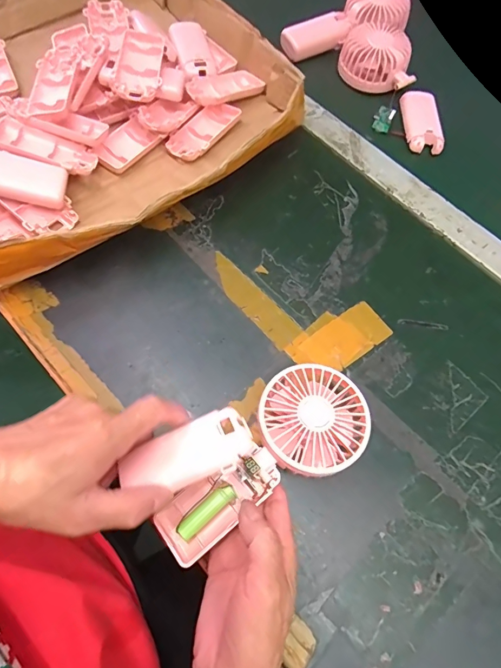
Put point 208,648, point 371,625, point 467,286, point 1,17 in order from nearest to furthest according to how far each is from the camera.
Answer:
point 208,648 < point 371,625 < point 467,286 < point 1,17

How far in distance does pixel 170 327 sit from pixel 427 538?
287 mm

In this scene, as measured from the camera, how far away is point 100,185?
427 millimetres

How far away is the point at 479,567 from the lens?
32.1 cm

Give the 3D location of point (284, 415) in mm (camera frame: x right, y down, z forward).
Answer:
(27, 64, 313)

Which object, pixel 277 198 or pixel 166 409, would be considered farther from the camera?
pixel 277 198

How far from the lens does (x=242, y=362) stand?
1.228 feet

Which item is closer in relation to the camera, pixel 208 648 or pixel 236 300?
pixel 208 648

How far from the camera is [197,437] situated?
0.924 feet

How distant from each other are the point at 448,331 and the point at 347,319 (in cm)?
10.2

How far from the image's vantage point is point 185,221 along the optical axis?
42.7 centimetres

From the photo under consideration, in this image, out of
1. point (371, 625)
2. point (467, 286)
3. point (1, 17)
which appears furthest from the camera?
point (1, 17)

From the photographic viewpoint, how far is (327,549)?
1.050 ft

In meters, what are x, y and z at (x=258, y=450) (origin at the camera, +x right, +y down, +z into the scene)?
(0.006, 0.093, 0.317)

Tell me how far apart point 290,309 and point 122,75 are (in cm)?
30.7

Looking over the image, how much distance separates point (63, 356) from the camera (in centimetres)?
36.4

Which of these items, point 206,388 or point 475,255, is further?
point 475,255

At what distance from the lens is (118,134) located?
447mm

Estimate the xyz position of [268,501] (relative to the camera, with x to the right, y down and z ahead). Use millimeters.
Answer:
(14, 128, 303)

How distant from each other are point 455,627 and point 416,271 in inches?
12.34

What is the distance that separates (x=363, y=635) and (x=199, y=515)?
0.152m

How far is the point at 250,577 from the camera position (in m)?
0.243

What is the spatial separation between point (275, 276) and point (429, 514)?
0.256 metres
